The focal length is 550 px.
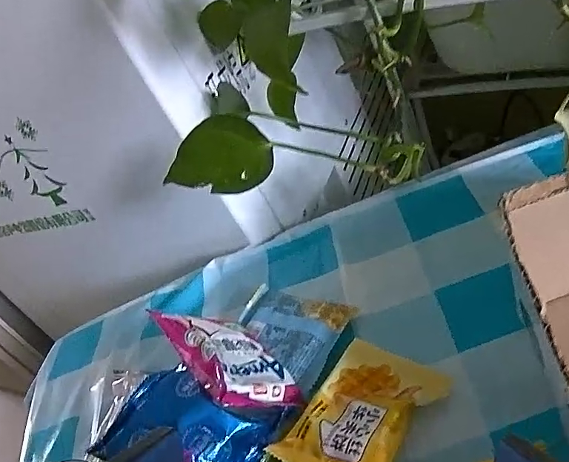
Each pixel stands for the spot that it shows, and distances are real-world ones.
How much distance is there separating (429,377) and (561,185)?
0.120 meters

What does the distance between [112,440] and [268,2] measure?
0.919ft

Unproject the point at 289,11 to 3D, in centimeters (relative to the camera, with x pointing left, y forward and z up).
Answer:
(-0.1, 30.0, 12.6)

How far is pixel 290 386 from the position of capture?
29.7 centimetres

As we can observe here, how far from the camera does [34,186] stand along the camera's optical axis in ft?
1.619

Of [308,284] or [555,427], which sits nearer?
[555,427]

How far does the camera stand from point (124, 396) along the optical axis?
0.336 metres

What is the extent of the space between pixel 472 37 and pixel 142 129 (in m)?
0.367

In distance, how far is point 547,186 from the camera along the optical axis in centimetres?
23.6

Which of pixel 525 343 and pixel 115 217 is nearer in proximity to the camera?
pixel 525 343

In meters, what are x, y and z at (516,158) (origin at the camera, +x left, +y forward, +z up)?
(-0.179, 0.404, 0.060)

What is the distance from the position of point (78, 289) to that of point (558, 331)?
21.21 inches

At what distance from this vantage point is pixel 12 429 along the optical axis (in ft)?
2.828

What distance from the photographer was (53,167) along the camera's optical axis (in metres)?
0.458

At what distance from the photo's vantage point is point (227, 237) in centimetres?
45.3

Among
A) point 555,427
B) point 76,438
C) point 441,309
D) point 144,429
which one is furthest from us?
point 76,438

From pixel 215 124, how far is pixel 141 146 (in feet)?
0.438

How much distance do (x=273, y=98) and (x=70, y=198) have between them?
0.677ft

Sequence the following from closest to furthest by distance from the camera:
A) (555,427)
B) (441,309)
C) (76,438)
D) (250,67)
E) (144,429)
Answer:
1. (555,427)
2. (144,429)
3. (441,309)
4. (76,438)
5. (250,67)

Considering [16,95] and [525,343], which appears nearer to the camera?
[525,343]

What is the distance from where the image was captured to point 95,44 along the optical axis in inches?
13.39

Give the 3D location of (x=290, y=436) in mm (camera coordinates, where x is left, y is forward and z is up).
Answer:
(-2, 272, -106)

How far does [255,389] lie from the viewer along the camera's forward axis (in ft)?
0.899
